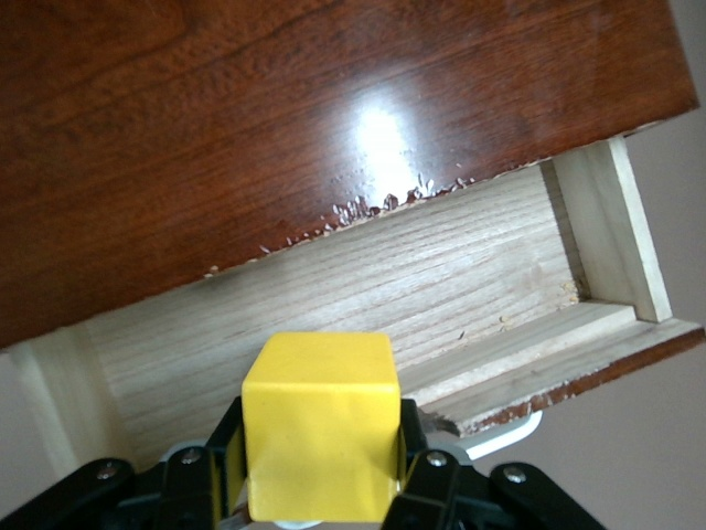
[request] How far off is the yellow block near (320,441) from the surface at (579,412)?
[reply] 0.37 m
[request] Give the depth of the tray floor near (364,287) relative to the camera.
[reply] 0.26 m
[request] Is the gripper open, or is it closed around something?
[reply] Closed around a block
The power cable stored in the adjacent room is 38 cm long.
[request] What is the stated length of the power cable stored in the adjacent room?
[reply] The power cable is 38 cm long.
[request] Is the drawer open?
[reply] Yes
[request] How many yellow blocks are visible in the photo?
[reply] One
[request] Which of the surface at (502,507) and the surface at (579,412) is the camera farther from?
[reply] the surface at (579,412)
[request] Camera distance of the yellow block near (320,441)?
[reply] 0.13 m
